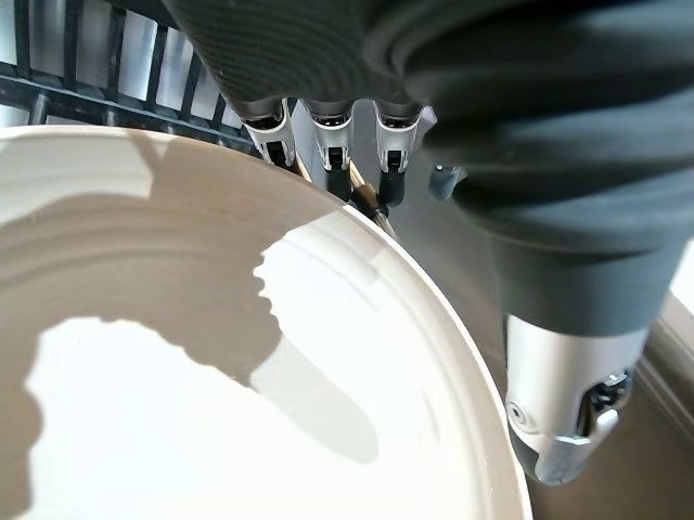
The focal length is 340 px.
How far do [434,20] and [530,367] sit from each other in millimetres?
68

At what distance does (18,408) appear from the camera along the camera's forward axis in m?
0.105

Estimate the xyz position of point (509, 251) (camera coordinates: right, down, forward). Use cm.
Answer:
(2.8, -0.5, 6.2)

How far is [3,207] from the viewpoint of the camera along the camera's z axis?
3.90 inches

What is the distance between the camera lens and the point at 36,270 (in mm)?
114

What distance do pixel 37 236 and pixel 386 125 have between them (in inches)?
5.51

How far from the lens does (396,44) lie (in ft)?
0.187

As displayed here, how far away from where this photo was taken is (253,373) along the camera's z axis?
0.145 metres

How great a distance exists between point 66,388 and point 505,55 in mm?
152

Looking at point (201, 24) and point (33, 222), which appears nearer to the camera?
point (201, 24)

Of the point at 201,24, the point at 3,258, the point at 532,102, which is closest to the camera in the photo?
the point at 532,102

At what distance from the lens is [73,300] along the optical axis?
122 mm

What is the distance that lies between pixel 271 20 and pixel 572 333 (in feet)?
0.273

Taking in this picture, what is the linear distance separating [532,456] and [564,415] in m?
0.018

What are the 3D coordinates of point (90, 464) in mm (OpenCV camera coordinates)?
(-87, 61, 111)

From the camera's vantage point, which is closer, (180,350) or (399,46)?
(399,46)

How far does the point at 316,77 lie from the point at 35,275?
11.4 cm

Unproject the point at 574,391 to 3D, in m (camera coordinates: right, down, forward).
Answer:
(0.046, 0.024, 0.072)

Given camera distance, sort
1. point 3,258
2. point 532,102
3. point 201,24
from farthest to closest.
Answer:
point 3,258, point 201,24, point 532,102

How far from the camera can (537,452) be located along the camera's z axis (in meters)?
0.085

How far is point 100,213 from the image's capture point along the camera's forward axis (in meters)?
0.116

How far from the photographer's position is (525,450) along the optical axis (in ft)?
0.285

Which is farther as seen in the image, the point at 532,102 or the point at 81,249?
the point at 81,249
